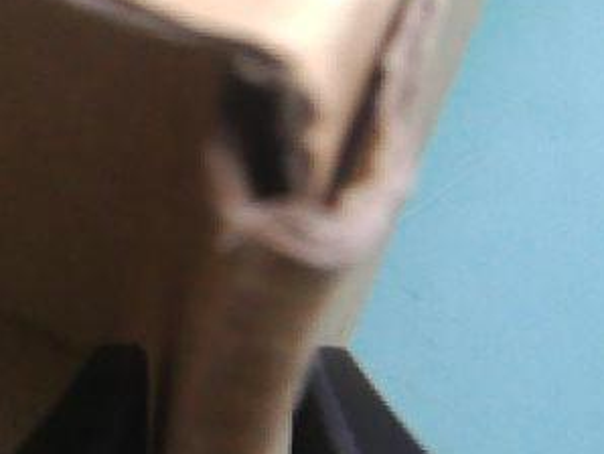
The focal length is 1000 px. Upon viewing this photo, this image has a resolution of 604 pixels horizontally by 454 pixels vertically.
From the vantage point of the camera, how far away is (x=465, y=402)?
0.833 ft

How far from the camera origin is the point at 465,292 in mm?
272

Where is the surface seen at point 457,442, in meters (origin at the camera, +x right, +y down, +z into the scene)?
(0.036, 0.051, 0.247)

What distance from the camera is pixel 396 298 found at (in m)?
0.267

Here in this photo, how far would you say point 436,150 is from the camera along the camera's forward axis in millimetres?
299

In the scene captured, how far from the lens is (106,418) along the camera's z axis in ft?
0.322

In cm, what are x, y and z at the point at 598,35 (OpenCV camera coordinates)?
(9.6, -6.3, 33.5)

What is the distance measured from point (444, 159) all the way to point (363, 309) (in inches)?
2.31

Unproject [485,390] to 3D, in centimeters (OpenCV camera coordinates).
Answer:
(4.5, 4.0, 25.6)

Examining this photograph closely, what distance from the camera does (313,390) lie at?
0.108m

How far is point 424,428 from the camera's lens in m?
0.248

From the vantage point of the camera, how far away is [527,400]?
0.257 metres

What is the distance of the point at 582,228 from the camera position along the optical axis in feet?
0.952
